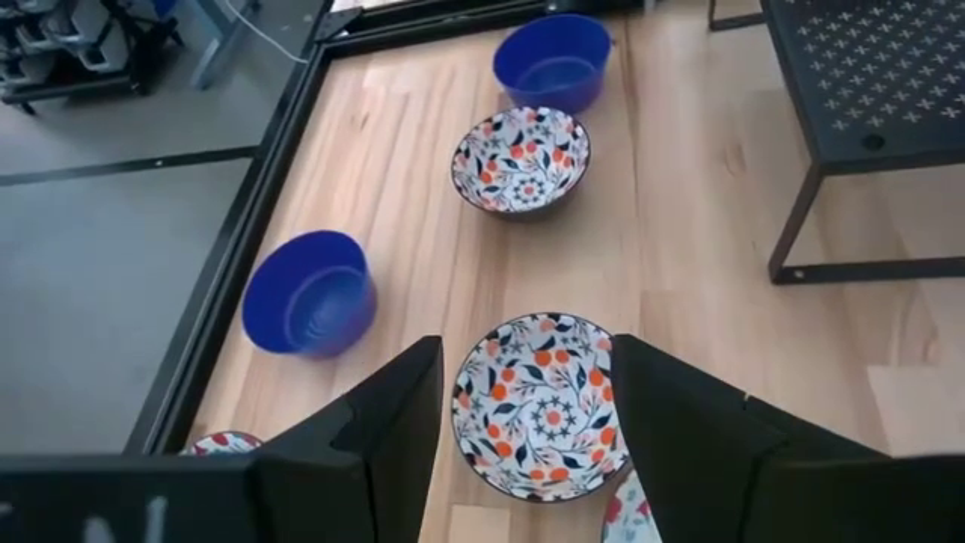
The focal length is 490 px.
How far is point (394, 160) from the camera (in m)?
0.53
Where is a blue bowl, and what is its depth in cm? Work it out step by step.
Location: (551, 55)
Edge pixels: (496, 52), (604, 68)
Apparent size = sqrt((604 - 496)^2 + (68 - 52)^2) = 109 px
Actual size ≈ 11.3 cm
Distance from the camera = focal length * actual size / apparent size = 490 * 11.3 / 109 = 50.8 cm
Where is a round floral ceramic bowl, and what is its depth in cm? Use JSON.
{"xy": [534, 409], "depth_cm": 35.0}
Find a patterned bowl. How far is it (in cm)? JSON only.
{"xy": [628, 521], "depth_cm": 27.9}
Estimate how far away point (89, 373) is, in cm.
168.5
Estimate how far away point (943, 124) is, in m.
0.24
